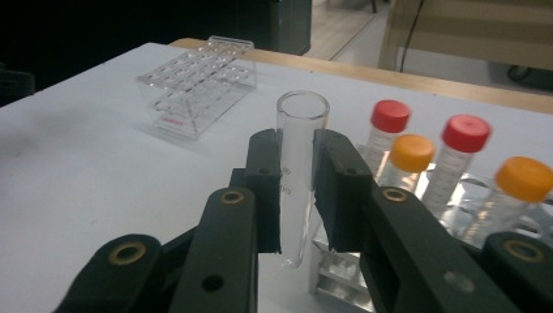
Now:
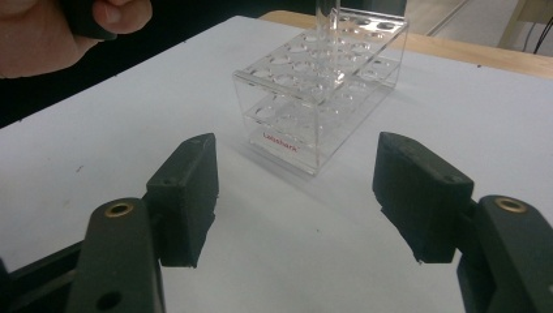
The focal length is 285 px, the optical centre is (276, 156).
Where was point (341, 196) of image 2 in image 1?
[211, 149]
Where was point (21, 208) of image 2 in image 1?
out of view
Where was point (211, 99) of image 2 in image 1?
[127, 102]
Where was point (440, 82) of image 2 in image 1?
[286, 82]
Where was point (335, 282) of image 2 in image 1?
[201, 188]
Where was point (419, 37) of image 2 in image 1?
[285, 55]
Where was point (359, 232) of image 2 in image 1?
[219, 165]
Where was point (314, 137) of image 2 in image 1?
[189, 112]
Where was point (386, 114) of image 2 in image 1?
[248, 103]
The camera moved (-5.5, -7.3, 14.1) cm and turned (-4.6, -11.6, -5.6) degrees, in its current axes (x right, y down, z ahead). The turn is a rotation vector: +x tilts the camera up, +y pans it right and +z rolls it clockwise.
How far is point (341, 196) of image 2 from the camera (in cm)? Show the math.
Same point in image 1: (211, 149)
Lens distortion: small
Corrected for the turn = (211, 149) rotated by (4.6, 11.6, 5.6) degrees = (272, 123)
Parallax in y = 123 - 196 = -73 px
Pixels from centre = 123 - 156 = -33 px
Depth = (focal length * move down - pixels from centre * move ahead) / parallax = (285 * (-7.3) - (-33) * 14.1) / (-73) = (-2080.5 - (-465.3)) / (-73) = -1615.2 / (-73) = 22.1 cm
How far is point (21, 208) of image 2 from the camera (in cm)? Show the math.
Same point in image 1: out of view, so can't triangulate
Depth ≈ 24.3 cm
